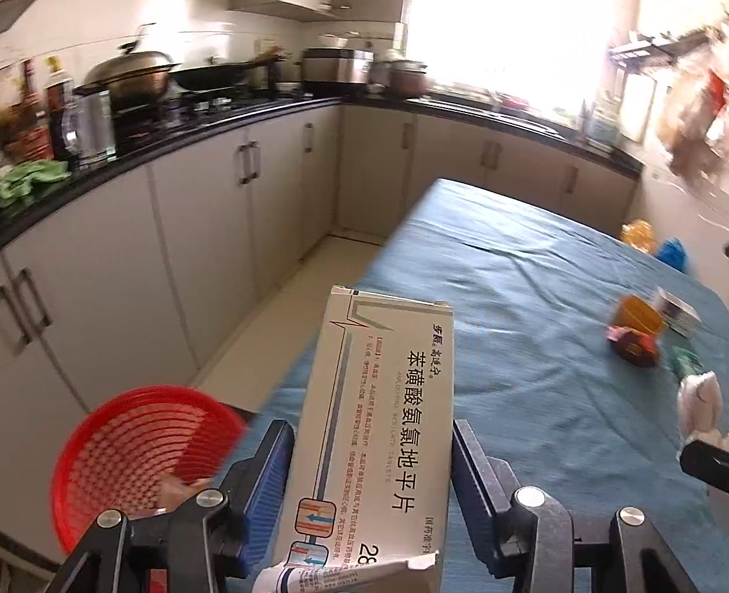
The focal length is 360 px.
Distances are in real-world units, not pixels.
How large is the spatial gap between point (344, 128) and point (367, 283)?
1.495 meters

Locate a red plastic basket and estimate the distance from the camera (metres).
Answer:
(140, 461), 0.307 metres

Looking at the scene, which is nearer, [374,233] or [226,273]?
[226,273]

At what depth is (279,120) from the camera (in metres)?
1.114

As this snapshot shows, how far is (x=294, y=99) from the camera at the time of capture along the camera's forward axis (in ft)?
4.070

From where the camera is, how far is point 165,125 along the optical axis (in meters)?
0.778

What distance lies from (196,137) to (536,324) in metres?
0.864

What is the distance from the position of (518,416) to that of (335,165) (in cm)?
165.4

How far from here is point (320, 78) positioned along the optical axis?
148.6cm

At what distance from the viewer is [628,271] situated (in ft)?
1.585

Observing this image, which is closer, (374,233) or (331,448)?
(331,448)

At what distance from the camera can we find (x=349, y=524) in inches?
3.44

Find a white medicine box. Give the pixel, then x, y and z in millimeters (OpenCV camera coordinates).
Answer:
[379,443], at (4, 45, 104)

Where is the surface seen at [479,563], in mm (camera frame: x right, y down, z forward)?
(64, 146, 150)

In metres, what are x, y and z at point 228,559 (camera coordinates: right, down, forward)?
(-0.030, 0.055, 0.057)

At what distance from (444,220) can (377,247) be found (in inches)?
54.09

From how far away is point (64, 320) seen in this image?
0.533m

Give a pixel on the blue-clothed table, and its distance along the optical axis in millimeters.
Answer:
[518, 297], 367 millimeters

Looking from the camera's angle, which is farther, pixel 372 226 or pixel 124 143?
pixel 372 226

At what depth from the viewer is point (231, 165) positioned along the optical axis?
37.90 inches
